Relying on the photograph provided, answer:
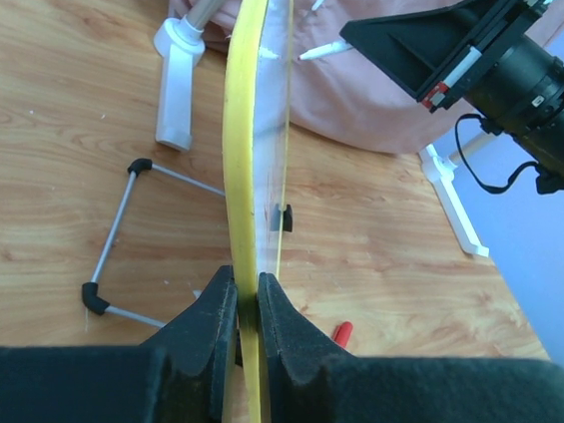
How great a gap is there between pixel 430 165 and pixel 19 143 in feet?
2.244

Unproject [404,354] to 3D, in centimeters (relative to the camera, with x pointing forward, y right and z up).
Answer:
(50.6, 14.2, -16.7)

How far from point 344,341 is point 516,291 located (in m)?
0.552

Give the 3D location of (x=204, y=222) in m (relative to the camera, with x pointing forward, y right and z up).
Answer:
(0.403, -0.074, -0.011)

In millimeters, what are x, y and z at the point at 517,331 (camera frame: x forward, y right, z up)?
(691, 366, -188)

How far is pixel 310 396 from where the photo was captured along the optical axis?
0.039 meters

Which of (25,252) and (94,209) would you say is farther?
(94,209)

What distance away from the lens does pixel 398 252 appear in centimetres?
59.8

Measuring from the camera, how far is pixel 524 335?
2.291 feet

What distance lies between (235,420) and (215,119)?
33.2 cm

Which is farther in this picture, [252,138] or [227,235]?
[227,235]

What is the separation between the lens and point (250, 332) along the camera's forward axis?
0.128 m

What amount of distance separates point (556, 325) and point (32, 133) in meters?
0.853

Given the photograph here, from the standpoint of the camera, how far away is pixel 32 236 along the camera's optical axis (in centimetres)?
29.1

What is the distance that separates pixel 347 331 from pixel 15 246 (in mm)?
305

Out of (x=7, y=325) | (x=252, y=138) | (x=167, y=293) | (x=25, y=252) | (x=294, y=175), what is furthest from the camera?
(x=294, y=175)

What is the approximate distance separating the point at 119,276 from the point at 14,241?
0.249 feet

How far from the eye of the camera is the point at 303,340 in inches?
3.36

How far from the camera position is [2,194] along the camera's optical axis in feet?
0.965

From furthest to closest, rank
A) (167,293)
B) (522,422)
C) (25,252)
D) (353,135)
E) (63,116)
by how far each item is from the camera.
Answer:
(353,135) > (63,116) > (167,293) > (25,252) > (522,422)

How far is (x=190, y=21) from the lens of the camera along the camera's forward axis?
498 mm

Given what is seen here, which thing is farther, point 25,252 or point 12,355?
point 25,252

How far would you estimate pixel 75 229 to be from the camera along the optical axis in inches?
12.40
